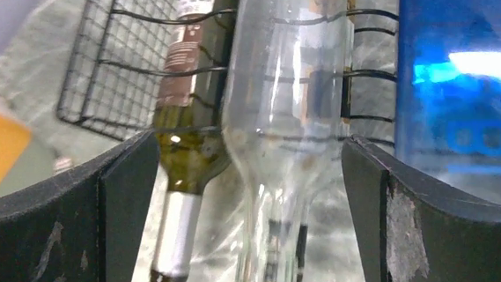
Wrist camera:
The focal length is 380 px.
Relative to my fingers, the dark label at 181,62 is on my left.
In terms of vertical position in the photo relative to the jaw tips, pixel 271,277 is further down.
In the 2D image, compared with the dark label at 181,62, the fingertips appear lower.
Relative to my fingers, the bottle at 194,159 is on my left.
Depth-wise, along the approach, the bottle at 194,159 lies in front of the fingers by 7.3 centimeters.
